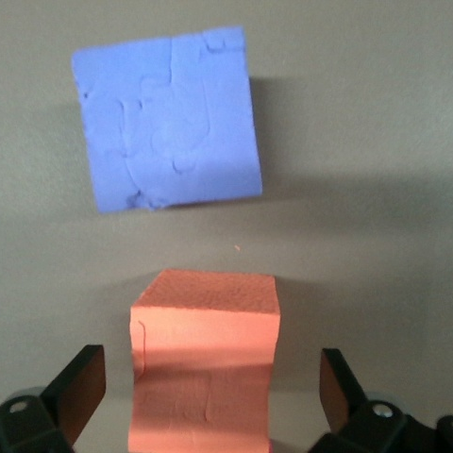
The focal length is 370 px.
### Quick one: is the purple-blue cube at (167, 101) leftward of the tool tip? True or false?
true

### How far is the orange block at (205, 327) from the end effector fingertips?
3 centimeters

